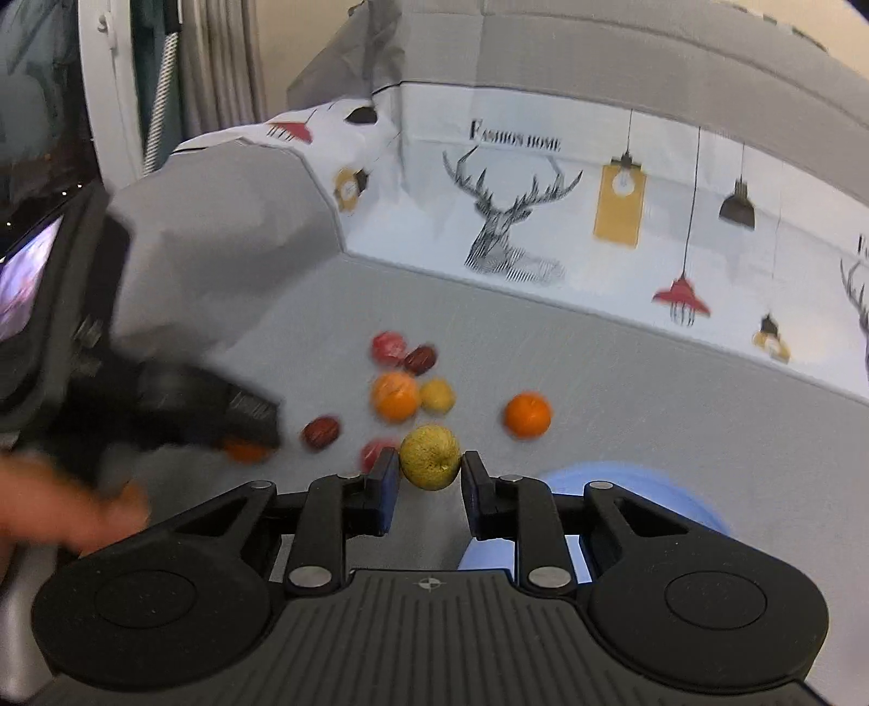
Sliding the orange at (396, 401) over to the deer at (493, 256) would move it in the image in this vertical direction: up.
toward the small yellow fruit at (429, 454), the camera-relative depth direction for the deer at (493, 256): closer
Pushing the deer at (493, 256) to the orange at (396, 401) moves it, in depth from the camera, closer
